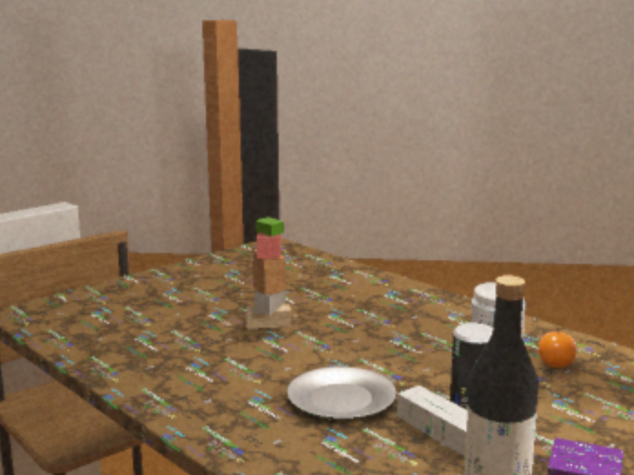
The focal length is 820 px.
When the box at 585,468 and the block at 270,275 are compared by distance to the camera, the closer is the box.
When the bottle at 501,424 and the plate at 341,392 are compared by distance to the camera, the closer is the bottle.
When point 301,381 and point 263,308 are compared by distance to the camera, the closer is point 301,381.
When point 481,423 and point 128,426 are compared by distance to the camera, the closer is point 481,423.
